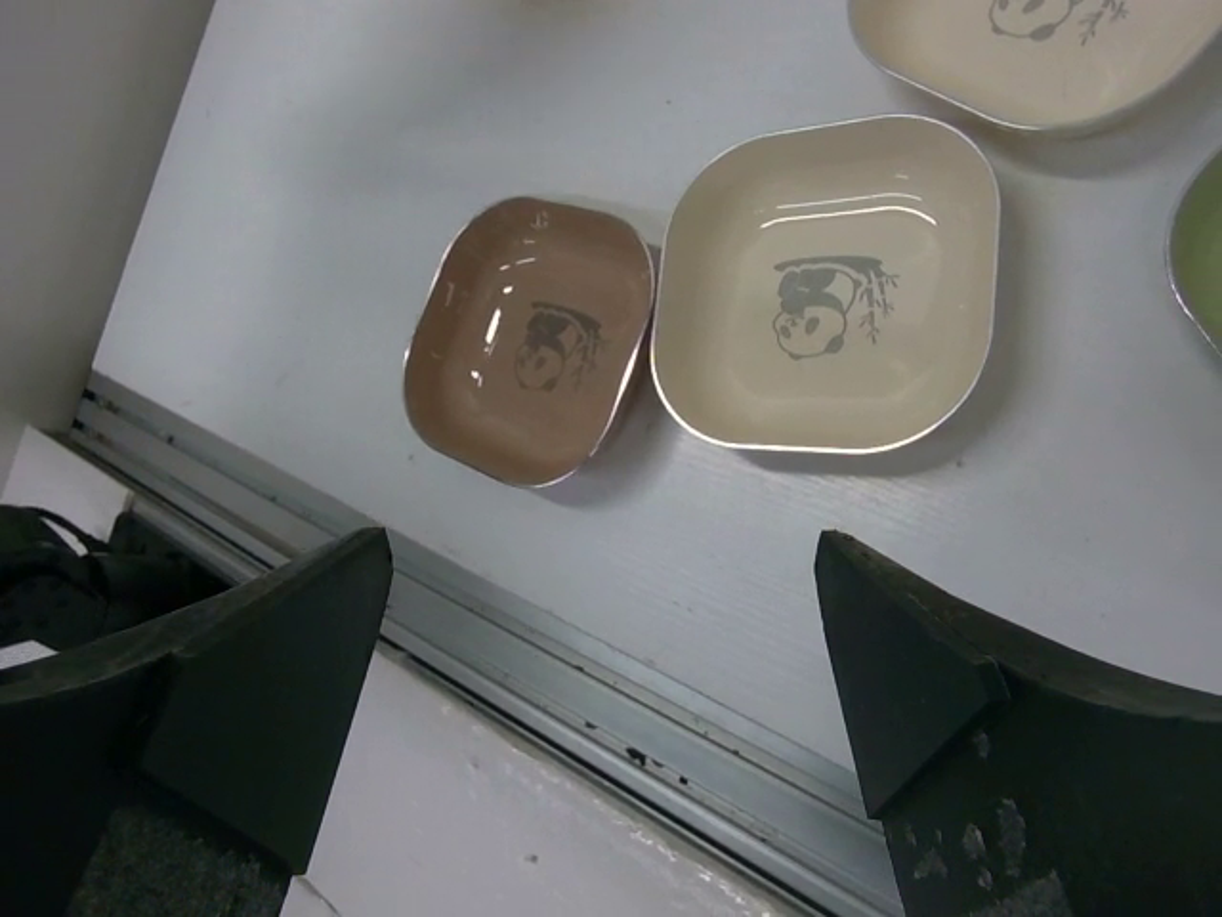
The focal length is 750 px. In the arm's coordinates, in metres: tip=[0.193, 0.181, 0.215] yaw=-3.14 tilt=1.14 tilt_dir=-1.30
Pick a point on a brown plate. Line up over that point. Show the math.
Brown plate: pixel (526, 344)
Spot straight below the gripper: (851, 577)
Error right in the image ≈ -0.173 m
Error up in the image ≈ 0.130 m
Image right, in the arm's axes = (cos(yaw), sin(yaw)) = (cos(-3.14), sin(-3.14)) = (-1.000, -0.002)
Image up, in the arm's axes = (-sin(yaw), cos(yaw)) = (0.002, -1.000)
Move = error right × image right + error up × image up = -0.173 × (-1.000, -0.002) + 0.130 × (0.002, -1.000) = (0.173, -0.130) m
Goal = tip + move = (0.193, 0.181) + (0.173, -0.130) = (0.366, 0.051) m
Length of the move = √(0.173² + (-0.130)²) = 0.216 m
Already lined up (within 0.02 m)? 0.216 ≥ 0.02, so no
